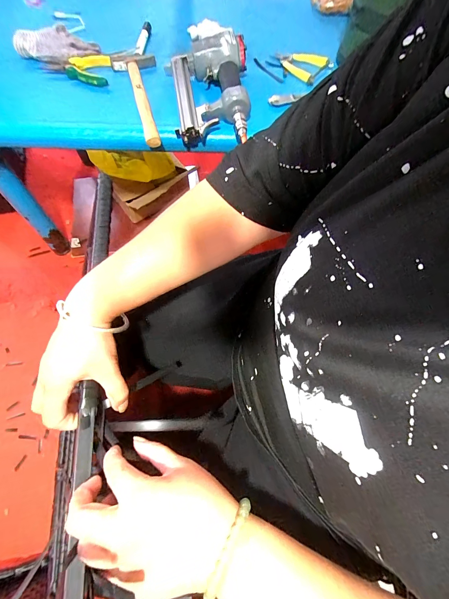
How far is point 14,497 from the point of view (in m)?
0.696

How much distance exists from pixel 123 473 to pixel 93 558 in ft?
0.180

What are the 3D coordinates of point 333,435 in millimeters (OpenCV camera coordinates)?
(75, 93, 185)

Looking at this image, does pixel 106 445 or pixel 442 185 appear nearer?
pixel 442 185

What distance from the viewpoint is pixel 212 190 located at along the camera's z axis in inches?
10.73

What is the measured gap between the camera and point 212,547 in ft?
0.644

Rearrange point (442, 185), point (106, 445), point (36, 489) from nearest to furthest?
point (442, 185) → point (106, 445) → point (36, 489)

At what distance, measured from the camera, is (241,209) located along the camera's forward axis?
0.277 meters

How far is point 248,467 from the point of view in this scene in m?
0.296

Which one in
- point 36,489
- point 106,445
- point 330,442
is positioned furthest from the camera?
point 36,489

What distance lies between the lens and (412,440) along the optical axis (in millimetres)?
141

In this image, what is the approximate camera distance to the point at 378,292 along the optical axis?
0.179m

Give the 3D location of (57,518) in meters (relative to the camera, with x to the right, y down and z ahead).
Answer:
(-0.399, 0.523, 0.648)

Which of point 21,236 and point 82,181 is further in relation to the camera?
point 82,181

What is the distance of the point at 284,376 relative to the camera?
25.2 centimetres

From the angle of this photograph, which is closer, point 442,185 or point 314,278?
point 442,185

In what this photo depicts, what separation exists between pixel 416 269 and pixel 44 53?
854 millimetres

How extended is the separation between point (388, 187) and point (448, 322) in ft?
0.299

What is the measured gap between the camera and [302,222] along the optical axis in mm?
233

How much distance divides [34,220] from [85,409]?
0.794 m

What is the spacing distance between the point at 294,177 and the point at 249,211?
0.054m

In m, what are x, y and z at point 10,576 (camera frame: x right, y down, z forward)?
(-0.473, 0.610, 0.598)

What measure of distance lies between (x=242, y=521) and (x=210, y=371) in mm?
218
